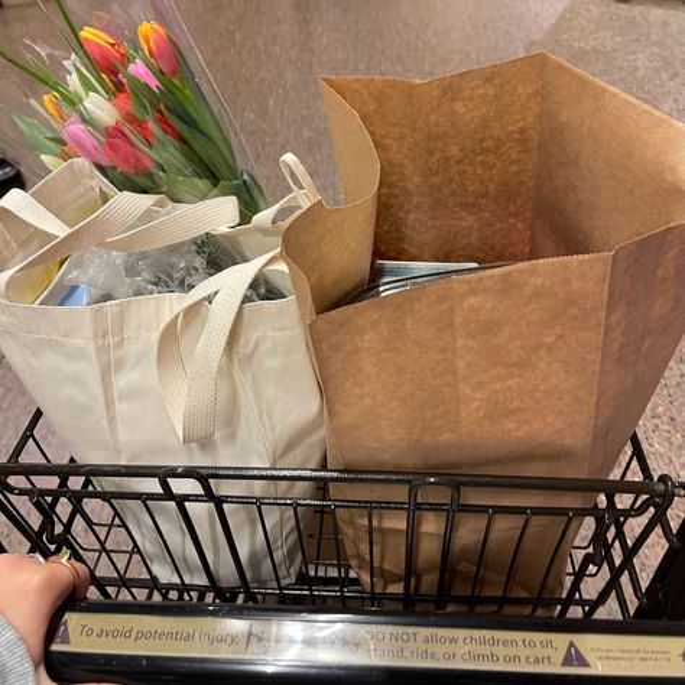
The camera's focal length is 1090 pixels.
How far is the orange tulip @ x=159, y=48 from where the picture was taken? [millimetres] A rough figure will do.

roughly 1014 millimetres

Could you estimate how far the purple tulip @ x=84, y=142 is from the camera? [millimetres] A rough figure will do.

roughly 1037 millimetres

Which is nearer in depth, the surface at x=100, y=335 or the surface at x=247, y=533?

the surface at x=100, y=335

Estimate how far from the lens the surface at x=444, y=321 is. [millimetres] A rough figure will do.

roughly 874 millimetres

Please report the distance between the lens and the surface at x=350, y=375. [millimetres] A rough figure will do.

roughly 912 millimetres

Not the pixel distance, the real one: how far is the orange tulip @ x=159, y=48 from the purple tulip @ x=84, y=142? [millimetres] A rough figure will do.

roughly 114 millimetres

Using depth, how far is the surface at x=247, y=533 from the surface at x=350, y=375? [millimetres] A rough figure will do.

roughly 271 millimetres

